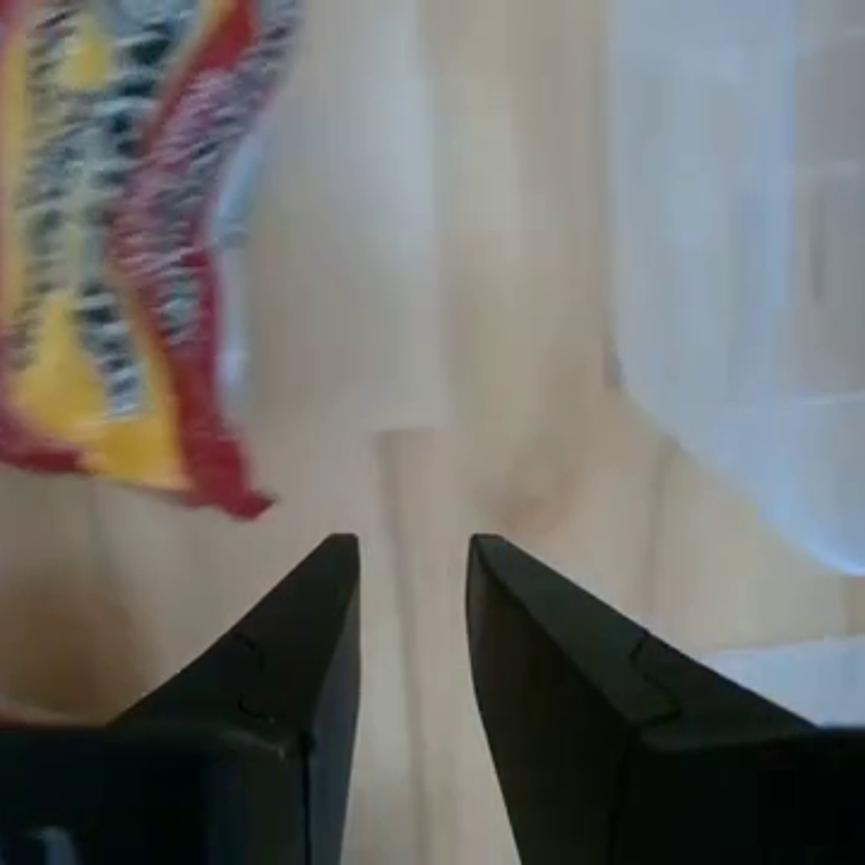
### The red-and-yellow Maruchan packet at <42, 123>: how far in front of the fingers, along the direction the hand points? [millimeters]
around 53 mm

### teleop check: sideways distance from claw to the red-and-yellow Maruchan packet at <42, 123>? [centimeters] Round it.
6 cm left

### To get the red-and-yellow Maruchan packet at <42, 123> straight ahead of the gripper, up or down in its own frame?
up

